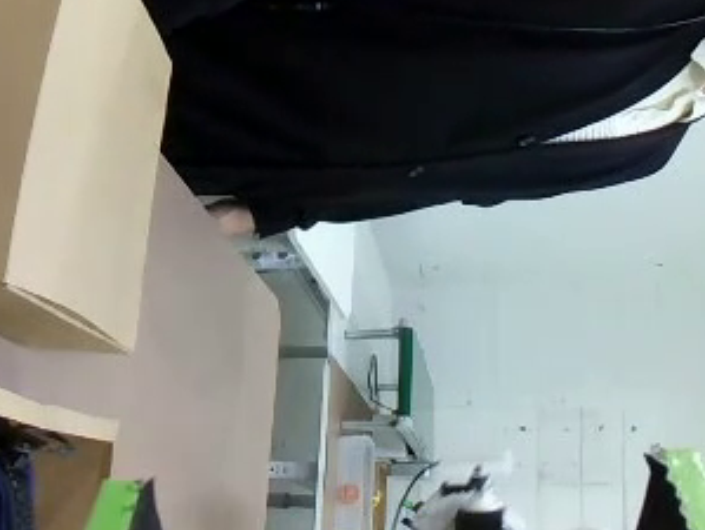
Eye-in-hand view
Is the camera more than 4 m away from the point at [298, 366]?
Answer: No.
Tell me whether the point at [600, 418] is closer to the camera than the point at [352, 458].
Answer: No.
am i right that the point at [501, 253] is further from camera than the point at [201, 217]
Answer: Yes.
